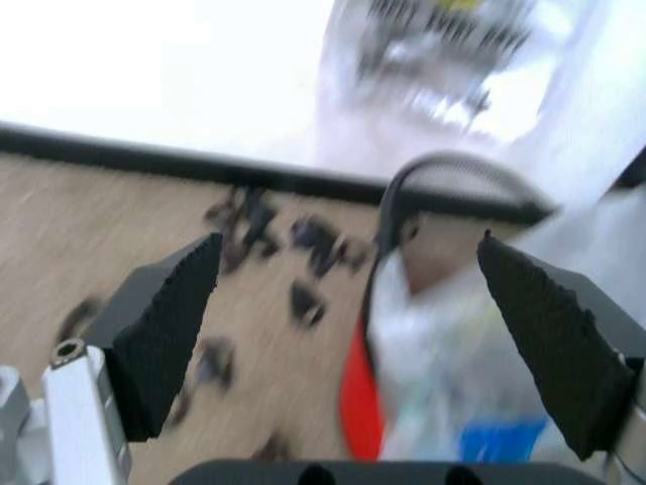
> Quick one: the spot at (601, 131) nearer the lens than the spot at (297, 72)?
no
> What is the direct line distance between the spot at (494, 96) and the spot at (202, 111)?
~44.3 cm
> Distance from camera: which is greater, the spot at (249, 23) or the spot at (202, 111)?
the spot at (202, 111)
